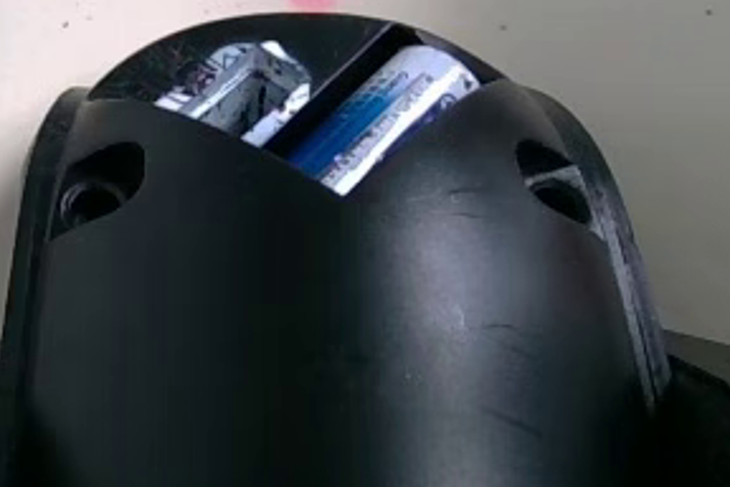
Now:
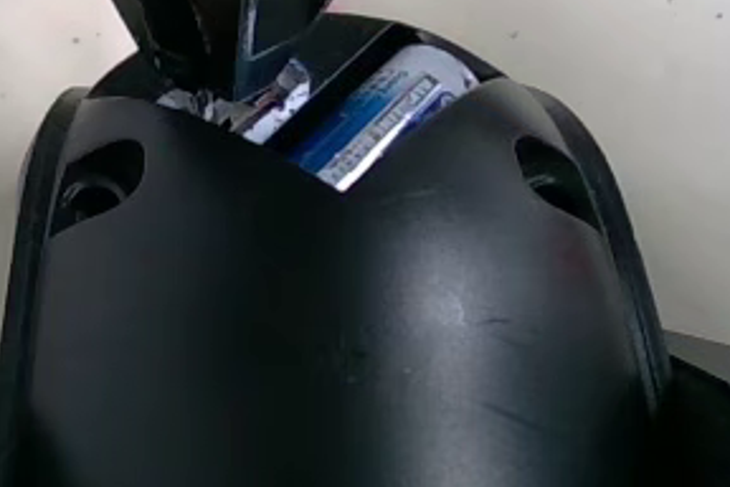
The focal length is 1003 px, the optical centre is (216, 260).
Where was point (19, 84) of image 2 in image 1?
[11, 67]
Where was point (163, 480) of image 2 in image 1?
[155, 478]
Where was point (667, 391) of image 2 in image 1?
on the gripper
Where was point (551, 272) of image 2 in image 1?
[539, 276]
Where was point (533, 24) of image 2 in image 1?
[527, 17]
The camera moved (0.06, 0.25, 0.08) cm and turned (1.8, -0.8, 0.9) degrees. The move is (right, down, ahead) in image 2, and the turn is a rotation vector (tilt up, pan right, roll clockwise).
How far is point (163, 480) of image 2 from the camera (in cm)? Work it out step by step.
In image 1: (155, 478)
Lens distortion: small
Corrected for the turn = (155, 478) rotated by (-1.8, 0.8, -0.9) degrees = (172, 512)
Shift in y = 512 - 480 = 32 px
Pixels from centre = 512 - 260 = 252 px
Depth = (focal length * move down - pixels from centre * move ahead) / shift = (1003 * 0.25 - 252 * 0.08) / 32 = (250.75 - 20.16) / 32 = 230.59 / 32 = 7.2 cm
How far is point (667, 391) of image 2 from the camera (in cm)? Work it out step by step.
In image 1: it moves with the camera, so can't triangulate
Estimated depth: about 8.4 cm
